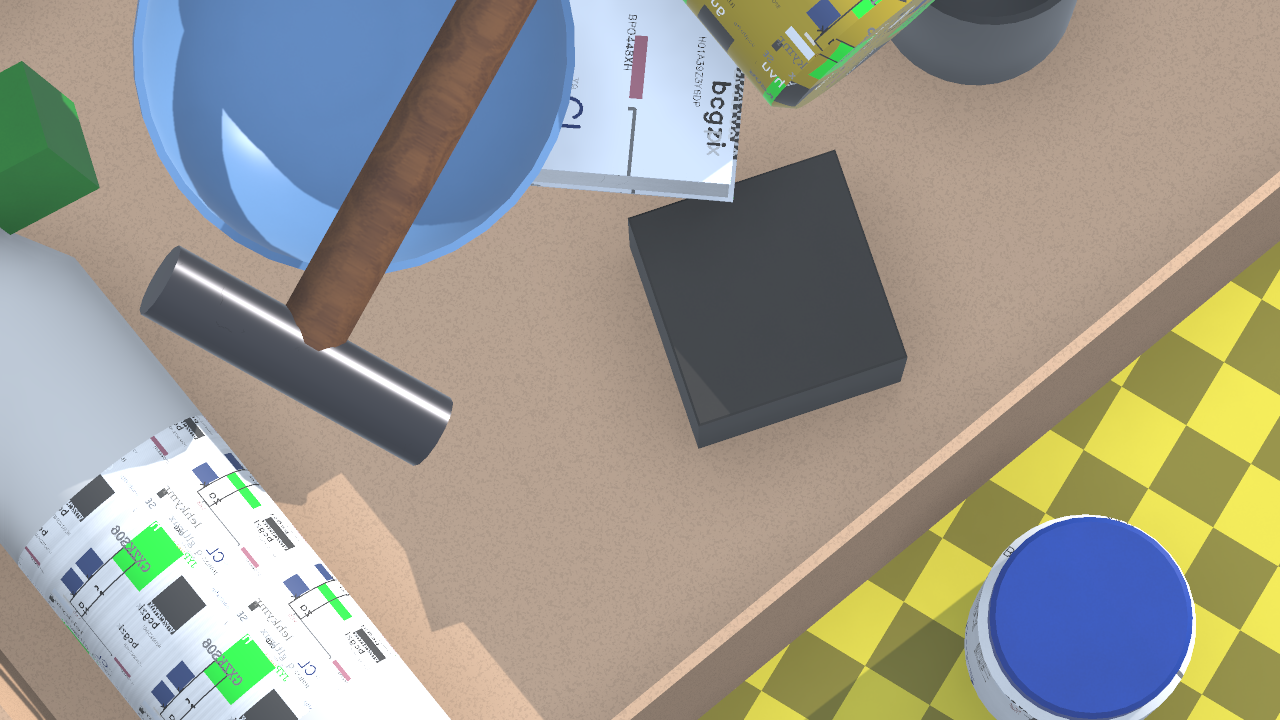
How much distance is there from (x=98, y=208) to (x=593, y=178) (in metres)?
0.205

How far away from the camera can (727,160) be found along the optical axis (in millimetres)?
1682

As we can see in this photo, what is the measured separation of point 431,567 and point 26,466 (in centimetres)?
16.8

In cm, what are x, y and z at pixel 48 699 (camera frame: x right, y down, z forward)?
(-22.3, 12.8, 174.5)

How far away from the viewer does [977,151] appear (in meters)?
1.776

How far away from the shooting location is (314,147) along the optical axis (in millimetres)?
1681

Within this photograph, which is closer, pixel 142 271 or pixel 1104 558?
pixel 1104 558

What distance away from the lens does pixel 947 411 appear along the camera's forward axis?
1760 mm

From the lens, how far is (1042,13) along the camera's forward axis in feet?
5.522

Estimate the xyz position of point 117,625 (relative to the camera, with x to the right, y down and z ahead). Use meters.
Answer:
(-0.189, 0.096, 1.672)

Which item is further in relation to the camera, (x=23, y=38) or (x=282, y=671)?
(x=23, y=38)

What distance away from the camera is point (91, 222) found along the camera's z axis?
5.823 ft

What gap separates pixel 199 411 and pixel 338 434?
6.9cm

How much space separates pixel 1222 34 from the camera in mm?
1782

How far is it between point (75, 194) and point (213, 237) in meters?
0.082

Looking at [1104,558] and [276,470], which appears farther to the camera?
[276,470]

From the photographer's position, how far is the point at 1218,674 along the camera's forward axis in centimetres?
174.5
